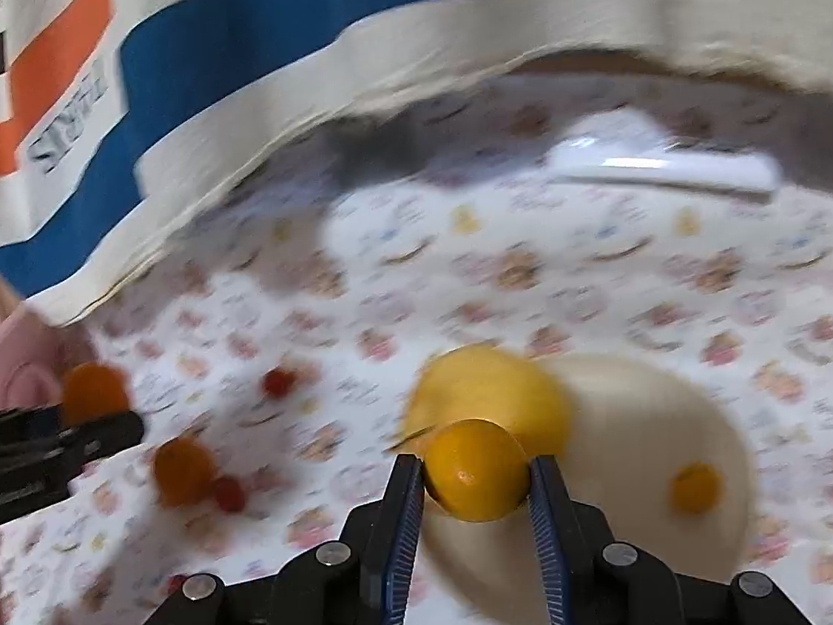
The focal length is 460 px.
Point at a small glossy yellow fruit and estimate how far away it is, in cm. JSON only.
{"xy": [473, 469], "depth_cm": 11.3}
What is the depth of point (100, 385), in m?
0.17
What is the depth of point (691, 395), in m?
0.27
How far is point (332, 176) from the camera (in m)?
0.30
